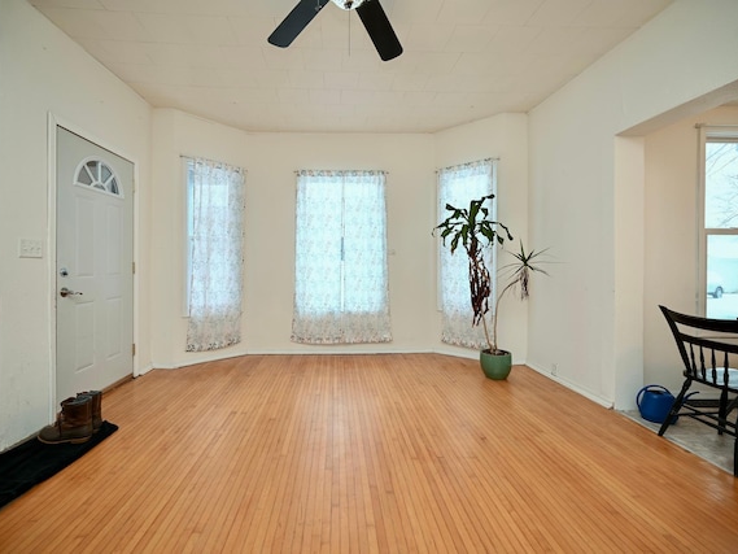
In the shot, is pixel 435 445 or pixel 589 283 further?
pixel 589 283

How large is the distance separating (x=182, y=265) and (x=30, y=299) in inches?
65.9

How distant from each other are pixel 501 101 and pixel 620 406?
3.10 meters

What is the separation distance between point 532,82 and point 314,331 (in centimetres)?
355

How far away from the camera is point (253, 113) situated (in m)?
3.92

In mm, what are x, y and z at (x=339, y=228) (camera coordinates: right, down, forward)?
(-389, -607, 4502)

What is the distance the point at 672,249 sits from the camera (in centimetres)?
329

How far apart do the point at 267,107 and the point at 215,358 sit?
2.93 m

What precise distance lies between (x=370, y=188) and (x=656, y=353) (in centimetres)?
336

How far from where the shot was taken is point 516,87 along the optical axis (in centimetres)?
355

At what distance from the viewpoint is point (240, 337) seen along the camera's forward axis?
173 inches

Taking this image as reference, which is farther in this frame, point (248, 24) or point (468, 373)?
point (468, 373)

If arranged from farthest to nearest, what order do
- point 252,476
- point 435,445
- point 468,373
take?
point 468,373, point 435,445, point 252,476

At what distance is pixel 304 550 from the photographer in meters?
1.43

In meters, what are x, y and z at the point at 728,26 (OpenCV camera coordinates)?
(2.04, -1.42, 2.13)

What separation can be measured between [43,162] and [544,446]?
387 centimetres

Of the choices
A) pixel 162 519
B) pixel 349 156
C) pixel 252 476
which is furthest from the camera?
pixel 349 156

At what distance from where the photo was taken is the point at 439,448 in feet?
7.46

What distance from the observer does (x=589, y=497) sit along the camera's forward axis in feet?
6.03

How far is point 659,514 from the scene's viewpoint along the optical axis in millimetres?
1733

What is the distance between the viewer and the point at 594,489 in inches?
74.8

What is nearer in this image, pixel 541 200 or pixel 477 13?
pixel 477 13

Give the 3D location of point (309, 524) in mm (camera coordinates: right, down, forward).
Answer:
(-271, 1108, 1582)
